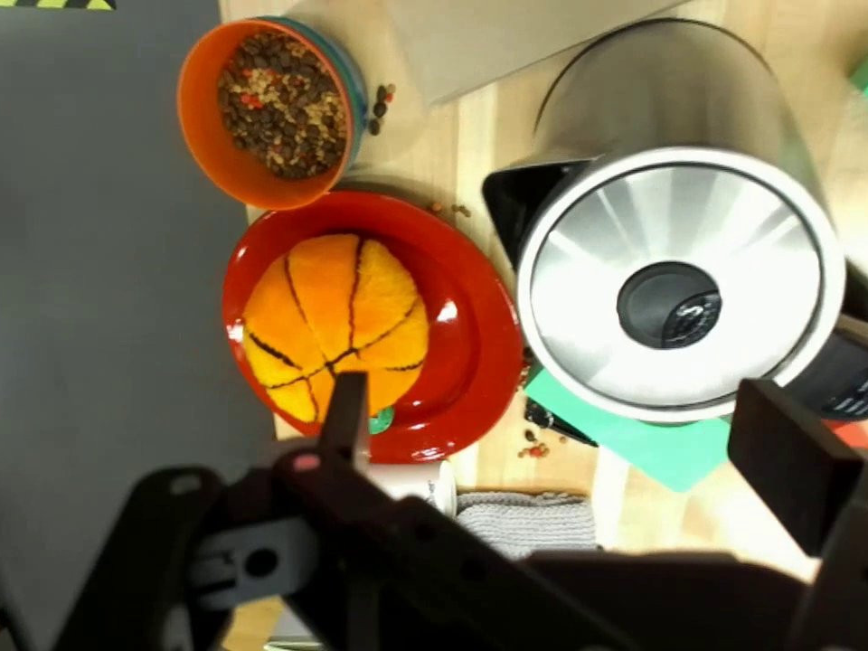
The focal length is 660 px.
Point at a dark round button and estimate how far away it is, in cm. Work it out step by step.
Location: (668, 306)
Edge pixels: (617, 305), (720, 305)
Size in the image = 720 − 617 = 103 px
Real size ≈ 3.7 cm
Distance = focal length × real size / size in the image = 660 × 3.7 / 103 = 23.7 cm
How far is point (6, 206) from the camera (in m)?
1.910
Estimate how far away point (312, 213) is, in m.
0.505
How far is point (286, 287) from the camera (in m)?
0.468
